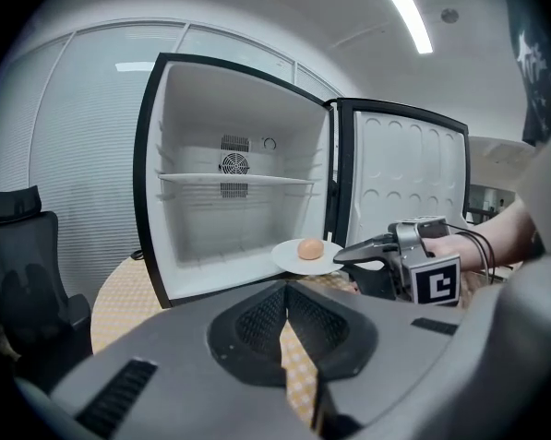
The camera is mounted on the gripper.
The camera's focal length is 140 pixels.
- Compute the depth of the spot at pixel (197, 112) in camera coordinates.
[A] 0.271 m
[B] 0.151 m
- A
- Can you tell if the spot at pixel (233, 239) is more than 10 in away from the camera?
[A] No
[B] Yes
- B
